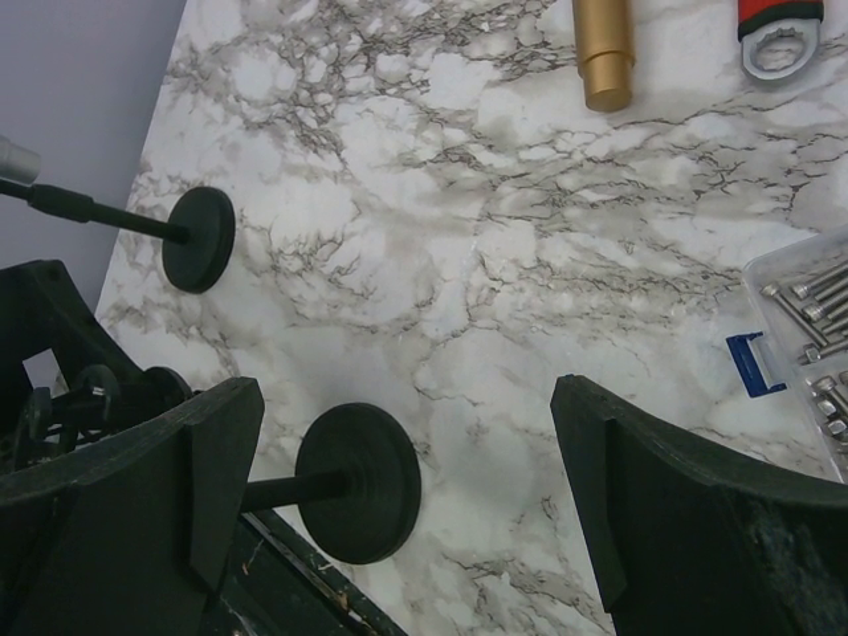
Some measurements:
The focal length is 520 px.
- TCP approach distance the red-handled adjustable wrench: 18.7 cm.
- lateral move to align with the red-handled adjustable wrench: Right: 17.0 cm.
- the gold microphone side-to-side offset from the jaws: Right: 10.2 cm.
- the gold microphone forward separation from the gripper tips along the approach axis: 22.2 cm.
